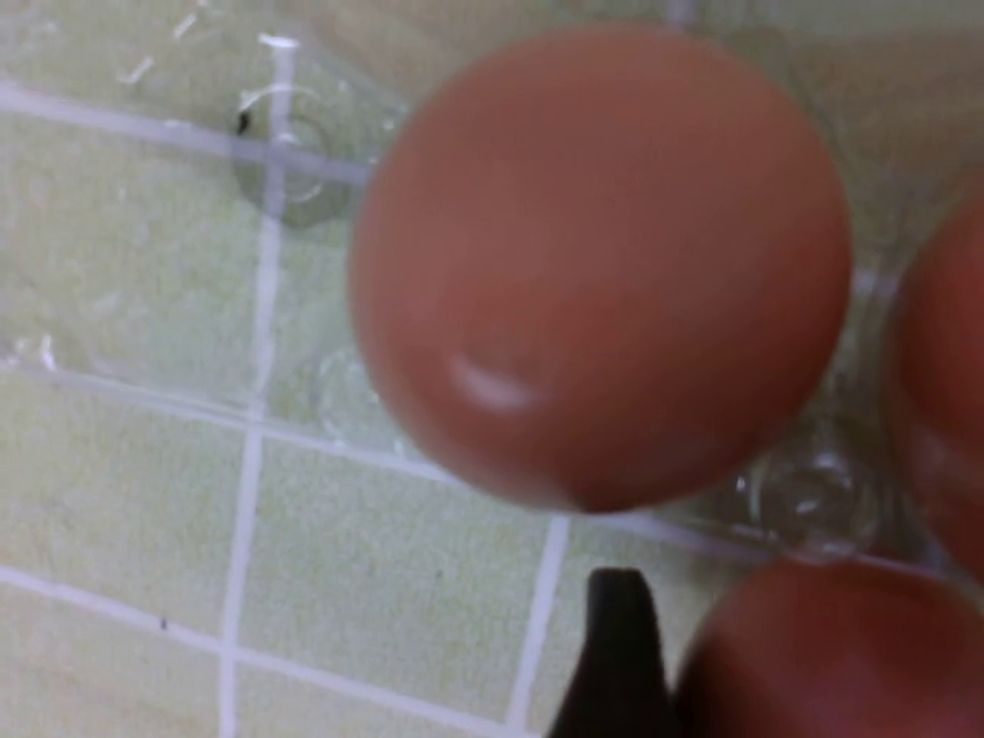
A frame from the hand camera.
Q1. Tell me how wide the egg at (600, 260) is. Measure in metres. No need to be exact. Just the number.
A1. 0.04

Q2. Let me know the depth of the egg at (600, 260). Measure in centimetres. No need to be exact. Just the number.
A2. 7

